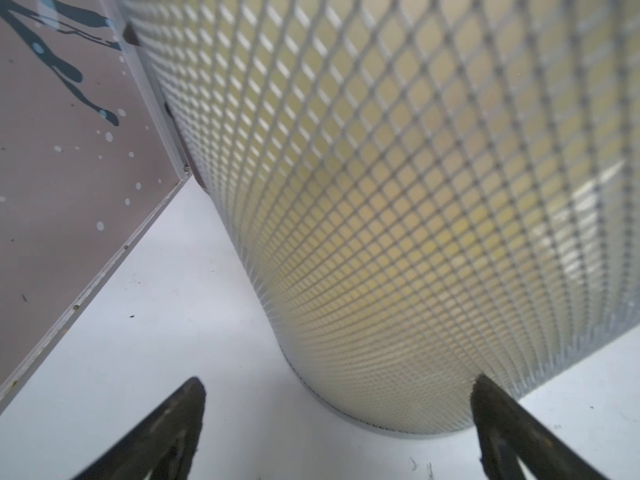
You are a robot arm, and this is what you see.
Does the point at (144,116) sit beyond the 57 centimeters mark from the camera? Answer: Nope
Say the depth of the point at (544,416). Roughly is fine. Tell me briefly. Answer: That's 17 centimeters.
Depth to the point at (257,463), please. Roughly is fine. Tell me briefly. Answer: Looks like 17 centimeters.
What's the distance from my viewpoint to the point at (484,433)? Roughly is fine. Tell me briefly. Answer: I'd say 8 centimeters.
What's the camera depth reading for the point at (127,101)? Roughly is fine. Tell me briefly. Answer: It's 39 centimeters away.
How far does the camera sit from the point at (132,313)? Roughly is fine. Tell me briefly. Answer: Its depth is about 25 centimeters.
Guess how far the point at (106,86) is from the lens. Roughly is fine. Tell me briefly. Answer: I'd estimate 36 centimeters.
